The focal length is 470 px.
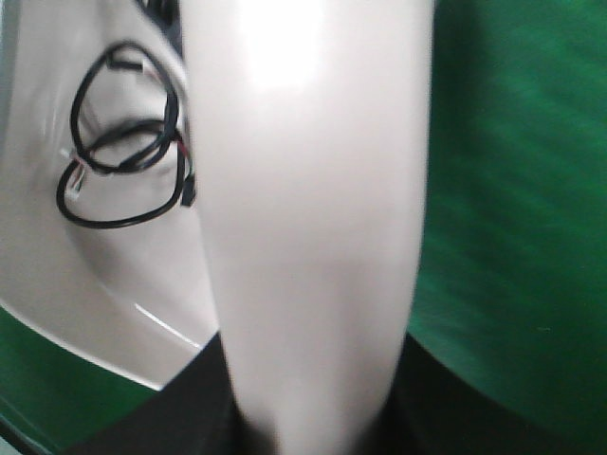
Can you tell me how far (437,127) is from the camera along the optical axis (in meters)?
0.24

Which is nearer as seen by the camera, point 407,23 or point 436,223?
point 407,23

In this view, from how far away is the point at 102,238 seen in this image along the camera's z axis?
0.27 m

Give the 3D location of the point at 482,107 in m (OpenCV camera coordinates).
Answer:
(0.090, -0.053, 0.240)

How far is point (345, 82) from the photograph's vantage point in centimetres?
6.8

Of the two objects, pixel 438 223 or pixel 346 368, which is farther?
pixel 438 223

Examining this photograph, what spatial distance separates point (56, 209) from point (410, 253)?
9.36 inches

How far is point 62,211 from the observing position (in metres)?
0.26

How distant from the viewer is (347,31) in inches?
2.65

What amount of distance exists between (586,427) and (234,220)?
0.26 metres

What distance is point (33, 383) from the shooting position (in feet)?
0.92

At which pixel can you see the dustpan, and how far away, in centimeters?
(56, 246), 25.1 centimeters

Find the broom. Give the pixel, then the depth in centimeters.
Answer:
(312, 190), 7.0 centimeters

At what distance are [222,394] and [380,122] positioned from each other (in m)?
0.05

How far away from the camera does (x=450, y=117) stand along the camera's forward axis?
243 mm

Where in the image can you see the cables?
(123, 161)

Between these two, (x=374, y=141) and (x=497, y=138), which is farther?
(x=497, y=138)

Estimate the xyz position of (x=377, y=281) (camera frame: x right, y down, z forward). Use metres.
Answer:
(0.012, 0.011, 0.075)

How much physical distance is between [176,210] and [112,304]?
0.06 metres

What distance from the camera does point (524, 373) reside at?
245 mm
